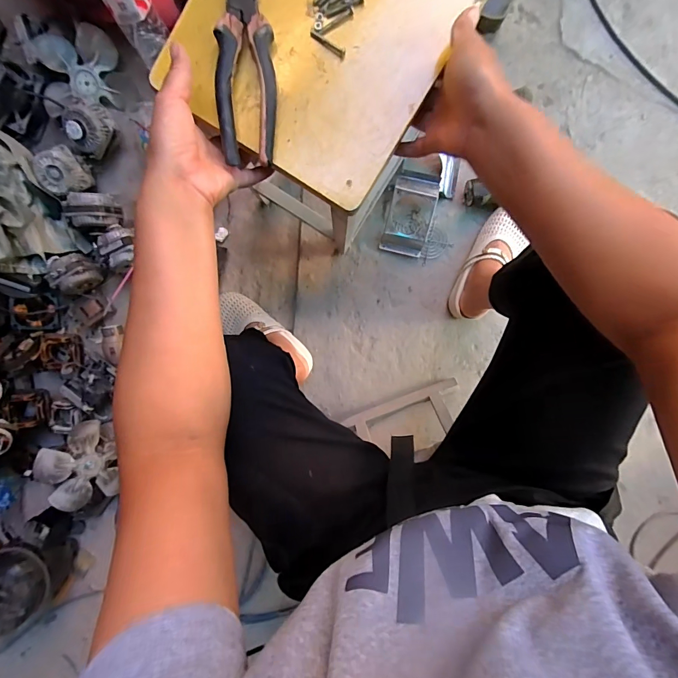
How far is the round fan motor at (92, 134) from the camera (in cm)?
71.5
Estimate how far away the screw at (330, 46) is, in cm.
34.5
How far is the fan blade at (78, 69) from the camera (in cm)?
72.1
